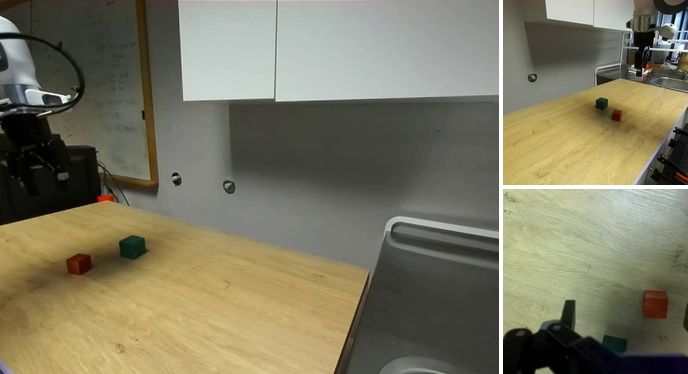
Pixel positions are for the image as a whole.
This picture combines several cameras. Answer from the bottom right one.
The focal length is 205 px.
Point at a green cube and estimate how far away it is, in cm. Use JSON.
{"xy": [615, 343], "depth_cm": 41.4}
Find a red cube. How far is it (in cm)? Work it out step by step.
Pixel: (655, 304)
Opposite edges: (643, 303), (668, 305)
Size in pixels = sqrt((668 - 643)^2 + (305 - 303)^2) = 25 px
Physical size: about 4.1 cm
Distance = focal length * physical size / size in pixels = 205 * 4.1 / 25 = 33.6 cm
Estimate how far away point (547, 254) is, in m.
0.413
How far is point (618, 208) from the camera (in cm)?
35.6
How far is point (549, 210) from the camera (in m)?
0.385
